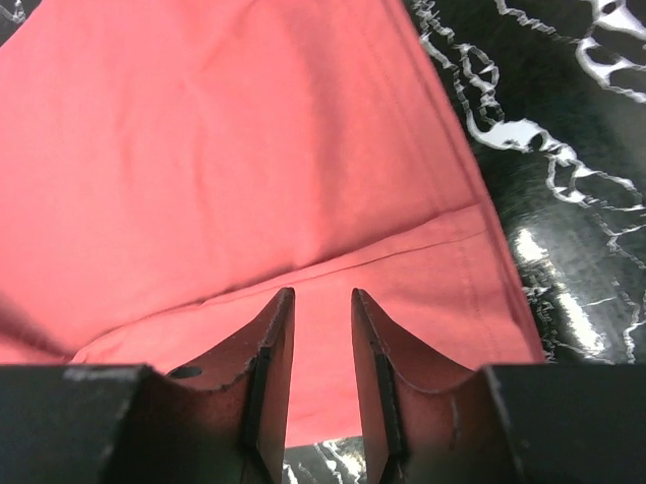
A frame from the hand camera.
Pick the farther one: pixel (599, 146) or pixel (203, 301).
A: pixel (599, 146)
B: pixel (203, 301)

B

Which has more distance from the camera: pixel (599, 207) or pixel (249, 190)?
A: pixel (249, 190)
B: pixel (599, 207)

A

Does pixel (162, 330) or pixel (502, 291) sit farther from the camera?
A: pixel (162, 330)
B: pixel (502, 291)

A

Say the depth of pixel (120, 278).
A: 33 centimetres
B: 17 centimetres
C: 63 centimetres
D: 121 centimetres

A

how far apart pixel (162, 330) and pixel (120, 278)
A: 27 centimetres
B: 6 centimetres
C: 13 centimetres
D: 57 centimetres

B

Give me the direct distance from pixel (203, 301) to pixel (599, 146).
A: 26 centimetres
B: 13 centimetres
C: 7 centimetres

A

